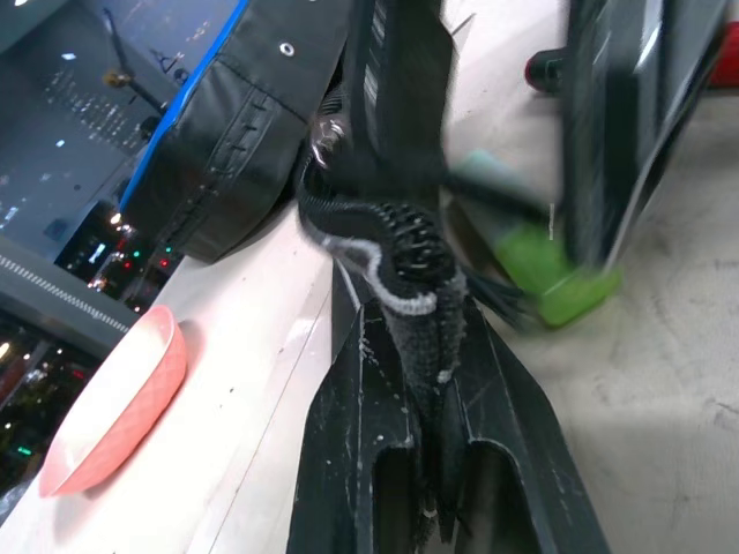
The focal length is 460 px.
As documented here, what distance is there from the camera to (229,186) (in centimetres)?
36.4

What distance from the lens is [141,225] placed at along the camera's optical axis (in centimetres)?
42.7

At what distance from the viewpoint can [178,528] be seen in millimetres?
220

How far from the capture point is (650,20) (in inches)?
2.54

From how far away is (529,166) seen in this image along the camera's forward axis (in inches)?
7.63

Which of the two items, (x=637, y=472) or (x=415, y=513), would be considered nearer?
(x=415, y=513)

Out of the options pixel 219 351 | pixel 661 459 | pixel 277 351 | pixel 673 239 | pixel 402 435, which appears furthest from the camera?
pixel 219 351

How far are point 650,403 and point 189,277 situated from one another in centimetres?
48.0

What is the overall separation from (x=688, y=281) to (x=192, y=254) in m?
0.443

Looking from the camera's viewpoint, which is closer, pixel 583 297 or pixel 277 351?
pixel 583 297

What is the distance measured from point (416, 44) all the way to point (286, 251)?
0.878 ft

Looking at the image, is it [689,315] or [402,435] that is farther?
[689,315]

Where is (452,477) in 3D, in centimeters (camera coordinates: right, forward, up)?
(1.1, 6.3, -2.7)

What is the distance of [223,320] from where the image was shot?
0.355 metres

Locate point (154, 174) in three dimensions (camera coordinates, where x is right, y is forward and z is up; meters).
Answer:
(-0.170, 0.361, 0.084)

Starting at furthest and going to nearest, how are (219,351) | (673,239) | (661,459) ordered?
1. (219,351)
2. (673,239)
3. (661,459)

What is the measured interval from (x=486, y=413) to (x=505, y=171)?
14.7cm

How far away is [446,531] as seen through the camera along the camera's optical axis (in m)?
0.070

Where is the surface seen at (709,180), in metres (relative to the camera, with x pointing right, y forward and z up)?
(0.096, 0.130, 0.029)

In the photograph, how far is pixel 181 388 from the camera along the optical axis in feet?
1.082

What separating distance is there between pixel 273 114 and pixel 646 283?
327 mm

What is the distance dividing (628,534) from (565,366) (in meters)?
0.044

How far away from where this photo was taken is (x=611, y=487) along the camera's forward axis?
0.100m
